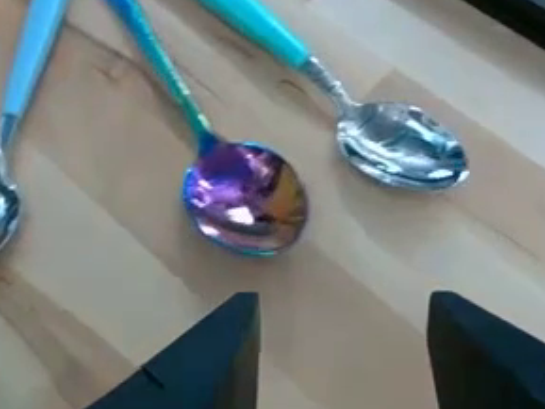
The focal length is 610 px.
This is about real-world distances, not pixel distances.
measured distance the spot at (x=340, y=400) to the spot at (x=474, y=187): 99 millimetres
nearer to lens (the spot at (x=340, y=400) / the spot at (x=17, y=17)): the spot at (x=340, y=400)
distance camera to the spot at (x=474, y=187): 241 millimetres
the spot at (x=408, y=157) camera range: 231 millimetres
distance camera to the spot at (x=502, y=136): 251 millimetres
